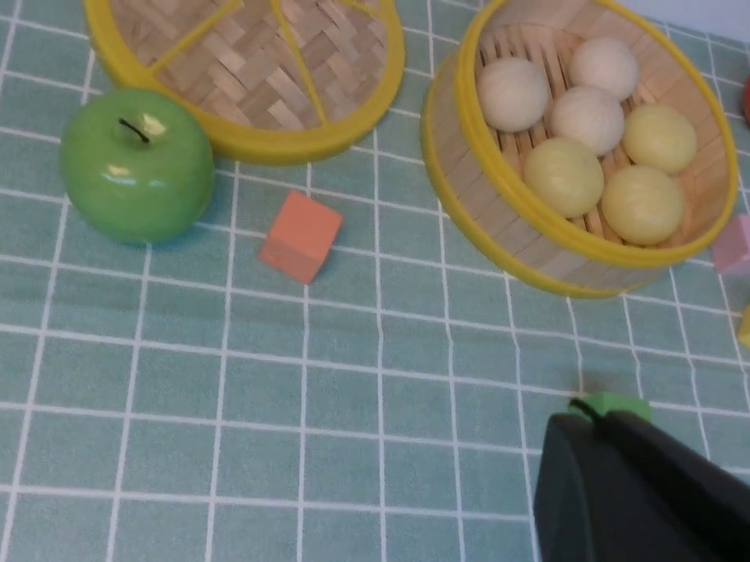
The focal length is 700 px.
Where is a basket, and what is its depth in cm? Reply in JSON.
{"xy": [568, 256], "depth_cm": 45.2}
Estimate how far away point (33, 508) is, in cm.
34.3
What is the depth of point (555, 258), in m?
0.458
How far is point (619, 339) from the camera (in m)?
0.519
